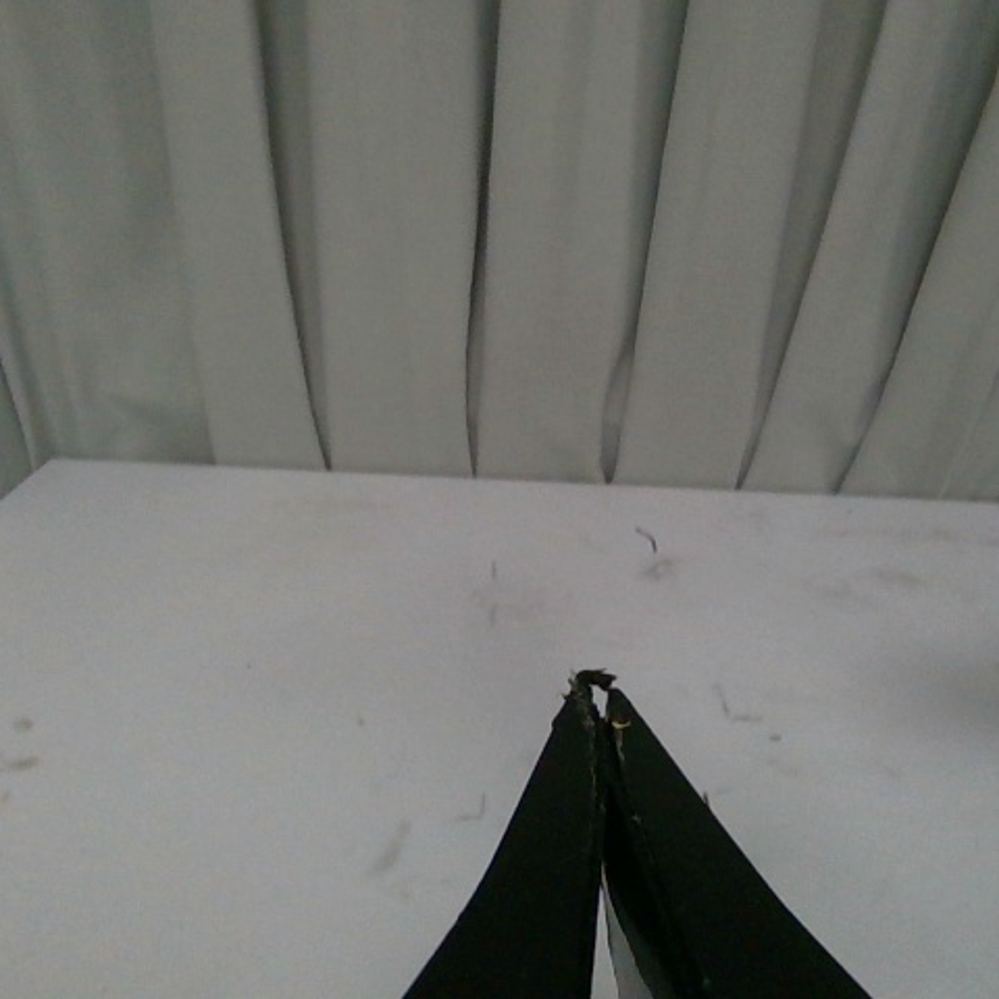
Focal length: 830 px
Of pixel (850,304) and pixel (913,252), pixel (850,304) is lower.
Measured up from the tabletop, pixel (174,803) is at 0 mm.
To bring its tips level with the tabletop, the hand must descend 271 mm.
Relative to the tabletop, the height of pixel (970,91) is 320 mm.
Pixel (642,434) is 57 mm above the tabletop.
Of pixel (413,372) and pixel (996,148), pixel (413,372) is lower.
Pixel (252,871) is 0 mm above the tabletop.
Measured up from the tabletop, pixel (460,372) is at 104 mm.
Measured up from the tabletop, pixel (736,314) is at 165 mm.
